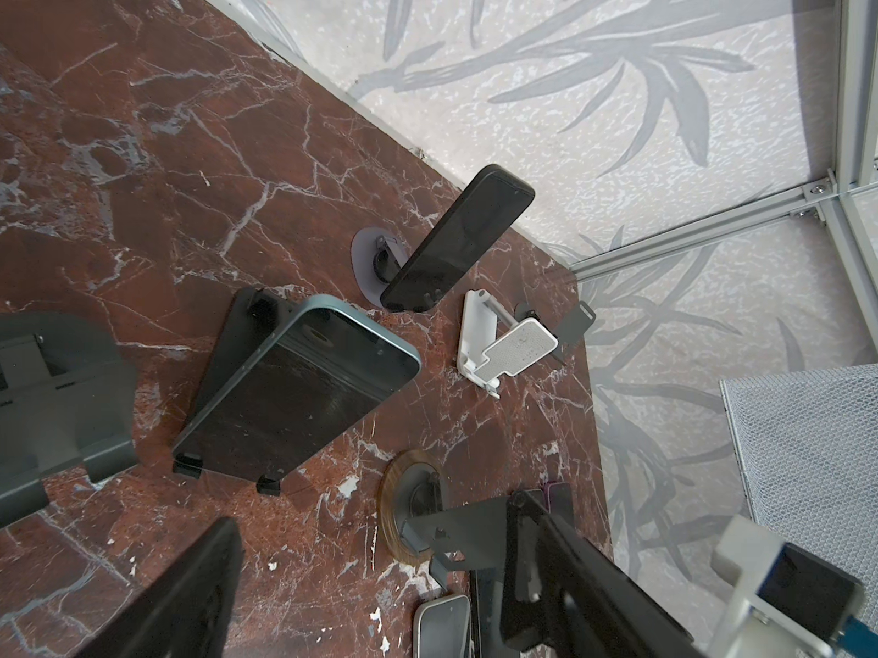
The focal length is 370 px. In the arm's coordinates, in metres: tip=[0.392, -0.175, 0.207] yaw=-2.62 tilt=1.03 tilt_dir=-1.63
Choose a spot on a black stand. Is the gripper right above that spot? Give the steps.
Black stand: at (248, 336)
Going straight down, the gripper lands at: (174, 496)
Gap right in the image ≈ 0.031 m
Gap up in the image ≈ 0.102 m
Image right, in the arm's axes = (cos(yaw), sin(yaw)) = (cos(-2.62), sin(-2.62)) = (-0.867, -0.498)
Image up, in the arm's axes = (-sin(yaw), cos(yaw)) = (0.498, -0.867)
Move = gap right · image right + gap up · image up = 0.031 · (-0.867, -0.498) + 0.102 · (0.498, -0.867) = (0.024, -0.104) m
Goal = tip + move = (0.392, -0.175) + (0.024, -0.104) = (0.416, -0.279) m
Distance to move = √(0.024² + (-0.104)²) = 0.107 m
Lined up (within 0.02 m)? 0.107 ≥ 0.02, so no
